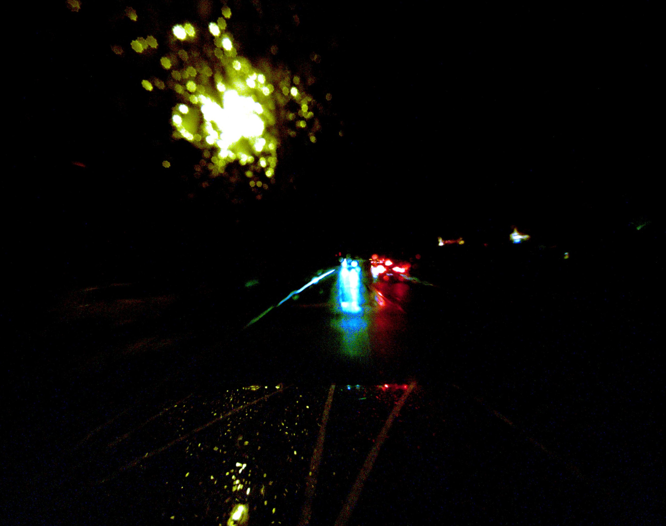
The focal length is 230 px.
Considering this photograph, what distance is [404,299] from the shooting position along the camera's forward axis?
9738 mm

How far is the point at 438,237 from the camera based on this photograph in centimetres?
4428

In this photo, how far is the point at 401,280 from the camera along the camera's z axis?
16424 millimetres

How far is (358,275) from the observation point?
22.7m

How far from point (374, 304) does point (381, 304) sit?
0.28 metres

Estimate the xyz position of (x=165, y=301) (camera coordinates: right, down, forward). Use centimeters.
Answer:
(-515, 111, 714)

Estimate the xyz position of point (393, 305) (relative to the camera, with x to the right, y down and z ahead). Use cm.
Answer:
(216, 145, 852)

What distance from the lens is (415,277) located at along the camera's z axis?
60.9ft

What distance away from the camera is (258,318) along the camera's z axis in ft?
22.4

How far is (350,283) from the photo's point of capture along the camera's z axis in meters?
15.5

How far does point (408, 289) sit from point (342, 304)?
503 cm

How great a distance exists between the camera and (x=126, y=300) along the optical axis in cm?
607

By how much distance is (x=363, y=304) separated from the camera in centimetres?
882

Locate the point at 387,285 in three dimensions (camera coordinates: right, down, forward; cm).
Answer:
(330, 124, 1454)
